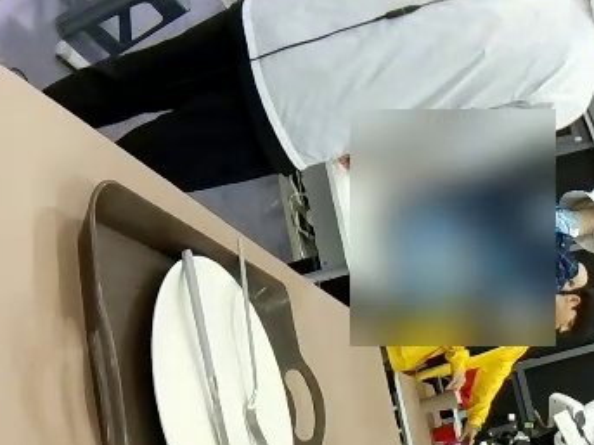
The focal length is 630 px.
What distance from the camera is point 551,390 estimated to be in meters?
4.379

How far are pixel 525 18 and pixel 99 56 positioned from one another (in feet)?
5.512

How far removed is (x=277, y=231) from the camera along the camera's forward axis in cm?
374.3

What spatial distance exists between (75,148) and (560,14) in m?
0.950

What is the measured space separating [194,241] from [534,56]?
2.687ft

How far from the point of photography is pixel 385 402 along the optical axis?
1289 millimetres

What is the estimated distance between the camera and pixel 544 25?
1058mm

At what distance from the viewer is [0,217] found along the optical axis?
34.2cm

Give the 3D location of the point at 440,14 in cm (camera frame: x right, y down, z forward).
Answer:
(25.0, -37.9, 107.6)

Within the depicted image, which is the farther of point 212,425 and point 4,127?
point 212,425

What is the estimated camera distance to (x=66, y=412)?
344 millimetres

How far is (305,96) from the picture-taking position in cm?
117.2

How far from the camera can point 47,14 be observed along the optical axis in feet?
6.657

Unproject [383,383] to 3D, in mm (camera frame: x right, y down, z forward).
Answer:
(187, 349, 1330)

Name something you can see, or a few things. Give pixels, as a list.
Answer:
- tray (109, 305)

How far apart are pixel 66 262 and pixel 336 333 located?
0.690 metres

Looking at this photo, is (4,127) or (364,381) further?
(364,381)

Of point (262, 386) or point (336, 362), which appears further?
point (336, 362)
